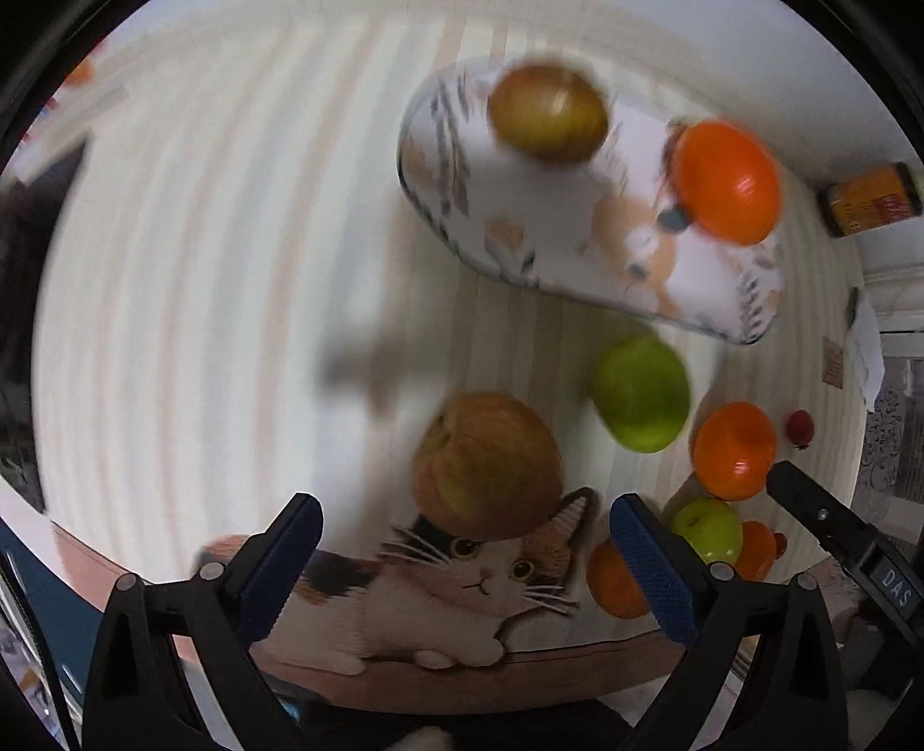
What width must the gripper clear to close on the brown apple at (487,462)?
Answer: Roughly 6.2 cm.
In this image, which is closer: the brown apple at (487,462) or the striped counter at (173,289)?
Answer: The nearer one is the brown apple.
